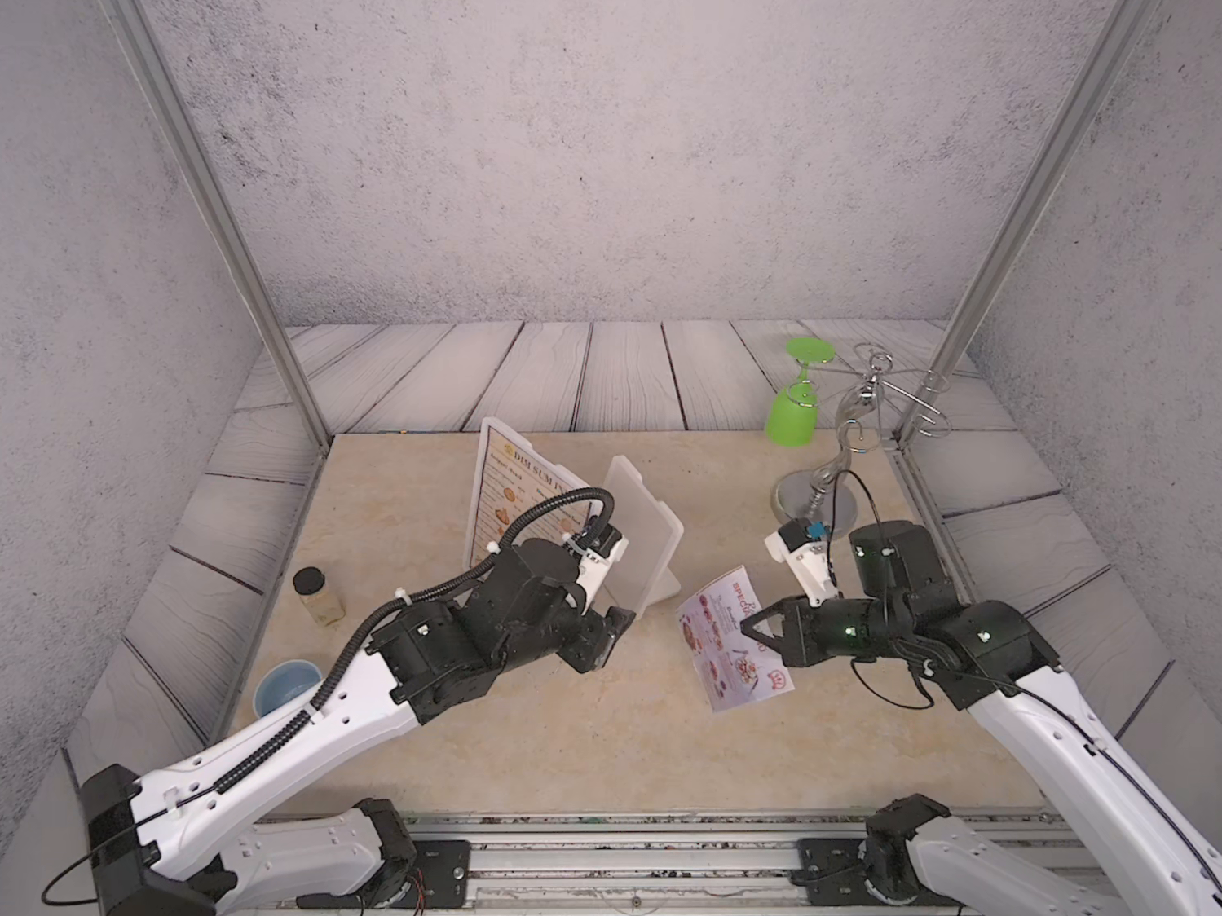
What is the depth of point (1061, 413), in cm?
87.1
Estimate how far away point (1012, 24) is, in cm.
76.0
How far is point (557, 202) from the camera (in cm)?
92.7
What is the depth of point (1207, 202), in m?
0.665
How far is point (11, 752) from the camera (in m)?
0.588
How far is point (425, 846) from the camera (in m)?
0.763
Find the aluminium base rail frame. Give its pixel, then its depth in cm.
(594, 877), 75.8 cm
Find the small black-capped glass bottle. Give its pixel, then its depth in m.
(309, 582), 0.910 m
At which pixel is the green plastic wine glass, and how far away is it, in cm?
(792, 412), 102.4 cm
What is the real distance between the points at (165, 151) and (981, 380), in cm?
128.1
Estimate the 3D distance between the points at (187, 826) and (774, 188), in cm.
99.3
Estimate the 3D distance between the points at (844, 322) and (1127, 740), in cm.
71.6
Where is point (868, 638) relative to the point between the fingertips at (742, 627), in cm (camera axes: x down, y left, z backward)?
-1.8, -9.0, 11.9
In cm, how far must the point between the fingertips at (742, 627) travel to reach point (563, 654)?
22.1
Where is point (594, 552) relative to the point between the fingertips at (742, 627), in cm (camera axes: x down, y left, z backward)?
-10.0, 17.3, 11.8
